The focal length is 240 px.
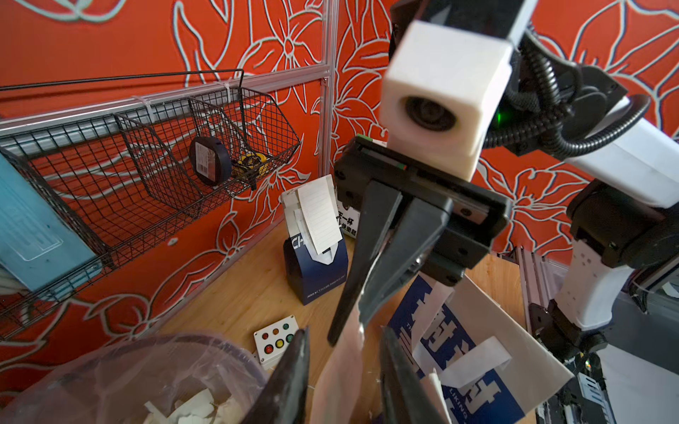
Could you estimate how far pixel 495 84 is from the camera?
0.208 feet

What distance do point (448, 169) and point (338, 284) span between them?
510 millimetres

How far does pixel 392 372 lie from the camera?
72mm

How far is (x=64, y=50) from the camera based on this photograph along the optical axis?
284mm

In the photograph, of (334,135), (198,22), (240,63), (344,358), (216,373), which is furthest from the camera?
(334,135)

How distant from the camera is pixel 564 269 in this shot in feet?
2.36

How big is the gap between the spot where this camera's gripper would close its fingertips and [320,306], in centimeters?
49.8

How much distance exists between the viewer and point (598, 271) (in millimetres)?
337

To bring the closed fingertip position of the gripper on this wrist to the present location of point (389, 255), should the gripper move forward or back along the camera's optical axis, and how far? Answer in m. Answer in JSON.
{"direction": "forward", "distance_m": 0.022}

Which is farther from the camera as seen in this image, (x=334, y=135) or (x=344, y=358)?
(x=334, y=135)

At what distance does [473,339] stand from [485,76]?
35.2cm

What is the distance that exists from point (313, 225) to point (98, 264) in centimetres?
31.4

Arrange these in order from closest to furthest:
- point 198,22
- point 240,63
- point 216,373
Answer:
1. point 216,373
2. point 198,22
3. point 240,63

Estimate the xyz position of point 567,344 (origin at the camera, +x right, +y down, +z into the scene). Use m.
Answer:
(0.430, 0.252, 0.458)

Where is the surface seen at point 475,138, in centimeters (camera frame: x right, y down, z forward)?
(4.2, -2.0, 7.5)

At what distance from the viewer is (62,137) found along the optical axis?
0.933 ft

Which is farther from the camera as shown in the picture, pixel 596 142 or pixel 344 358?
pixel 596 142

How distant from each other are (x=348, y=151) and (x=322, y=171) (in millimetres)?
851

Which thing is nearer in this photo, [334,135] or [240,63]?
[240,63]

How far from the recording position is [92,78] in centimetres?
28.2

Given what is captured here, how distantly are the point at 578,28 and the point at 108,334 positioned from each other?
3.581 feet

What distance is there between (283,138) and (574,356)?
0.85m

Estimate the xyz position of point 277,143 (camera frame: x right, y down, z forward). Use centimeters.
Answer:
(-19.2, -16.8, 68.8)

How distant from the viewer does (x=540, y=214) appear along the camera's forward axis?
70.8 centimetres

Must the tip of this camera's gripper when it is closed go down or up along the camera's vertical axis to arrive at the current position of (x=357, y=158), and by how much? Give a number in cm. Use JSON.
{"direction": "up", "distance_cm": 7.7}

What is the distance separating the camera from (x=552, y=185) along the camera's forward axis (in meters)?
0.66

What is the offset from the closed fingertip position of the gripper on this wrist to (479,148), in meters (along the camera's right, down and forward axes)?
(0.055, -0.072, 0.001)
